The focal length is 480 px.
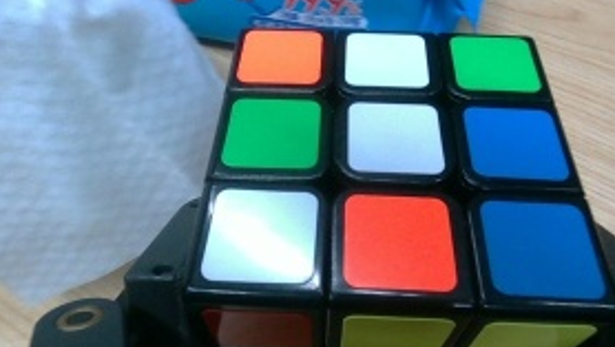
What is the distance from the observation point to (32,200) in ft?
0.300

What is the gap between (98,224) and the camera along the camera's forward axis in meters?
0.098

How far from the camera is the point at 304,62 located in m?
0.078

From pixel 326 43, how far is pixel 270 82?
1.3 centimetres

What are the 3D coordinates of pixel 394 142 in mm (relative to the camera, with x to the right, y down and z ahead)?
(12, -4, 67)

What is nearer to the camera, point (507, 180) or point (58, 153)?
point (507, 180)

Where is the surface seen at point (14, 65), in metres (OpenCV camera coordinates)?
(-0.048, -0.018, 0.082)

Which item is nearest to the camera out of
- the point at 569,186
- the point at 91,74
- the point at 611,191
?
the point at 569,186

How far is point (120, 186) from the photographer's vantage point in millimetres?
95

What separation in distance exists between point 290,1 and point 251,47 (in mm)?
77

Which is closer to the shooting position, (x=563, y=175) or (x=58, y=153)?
(x=563, y=175)

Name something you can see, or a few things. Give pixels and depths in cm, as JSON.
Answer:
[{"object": "cube", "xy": [392, 193], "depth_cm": 6.2}]

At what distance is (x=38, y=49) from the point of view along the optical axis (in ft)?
0.266

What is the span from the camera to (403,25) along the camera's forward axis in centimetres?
15.2

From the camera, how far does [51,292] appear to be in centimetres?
10.3

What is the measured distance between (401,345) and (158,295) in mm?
32

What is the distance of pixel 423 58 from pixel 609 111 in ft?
0.381

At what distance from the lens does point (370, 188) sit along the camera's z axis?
63 millimetres
